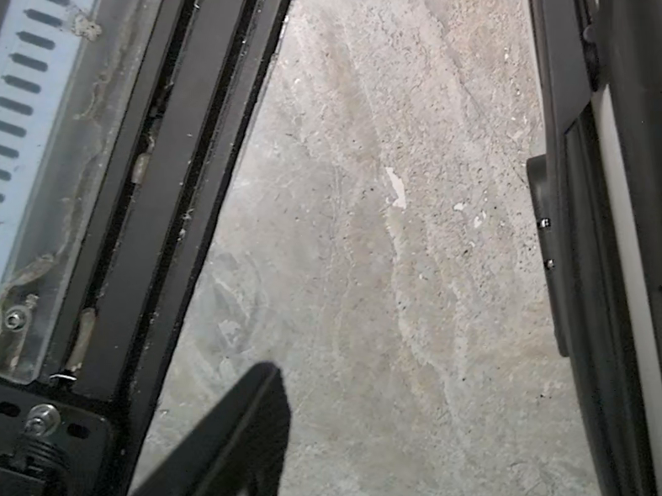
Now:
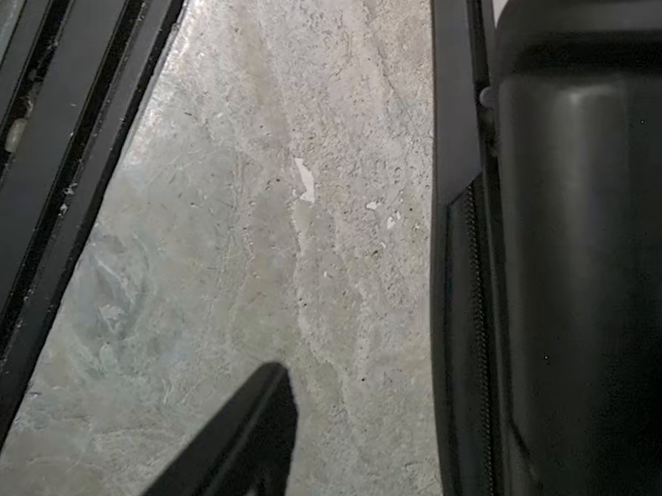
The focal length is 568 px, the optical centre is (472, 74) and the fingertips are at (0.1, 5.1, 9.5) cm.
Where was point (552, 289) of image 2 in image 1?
out of view
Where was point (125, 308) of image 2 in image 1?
[241, 323]
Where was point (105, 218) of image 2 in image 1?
[220, 238]
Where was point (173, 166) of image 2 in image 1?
[278, 184]
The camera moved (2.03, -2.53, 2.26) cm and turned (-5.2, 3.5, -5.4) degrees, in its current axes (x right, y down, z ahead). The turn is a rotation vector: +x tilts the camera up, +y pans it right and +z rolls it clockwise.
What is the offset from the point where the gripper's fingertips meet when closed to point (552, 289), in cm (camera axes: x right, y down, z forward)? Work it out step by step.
Same point in image 1: out of view, so can't triangulate
Estimated depth ≈ 7.9 cm
Right of the camera ≈ 1.1 cm
Down from the camera ≈ 2.8 cm
From the fingertips = (right, down, depth) − fingertips = (1.1, 2.8, 7.9) − (0.1, 5.1, 9.5) = (1.0, -2.3, -1.6) cm
Between the fingers? no
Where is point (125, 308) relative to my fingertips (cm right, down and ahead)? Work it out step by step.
Same point in image 1: (241, 323)
Lens distortion: small
Without the rotation = (241, 323) rotated by (5.2, -3.5, 5.4) degrees = (188, 246)
Parallax in x = 188 − 125 = 63 px
Pixels from centre = 188 − 472 = -284 px
Depth = (focal length × move right − pixels from centre × move ahead) / parallax = (568 × 2.03 − (-284) × 2.26) / 63 = (1153.04 − (-641.84)) / 63 = 1794.88 / 63 = 28.5 cm
Right of the camera ≈ -17.6 cm
Down from the camera ≈ 11.0 cm
From the fingertips = (right, down, depth) − fingertips = (-17.6, 11.0, 28.5) − (0.1, 5.1, 9.5) = (-17.7, 5.9, 19.0) cm
Between the fingers? no
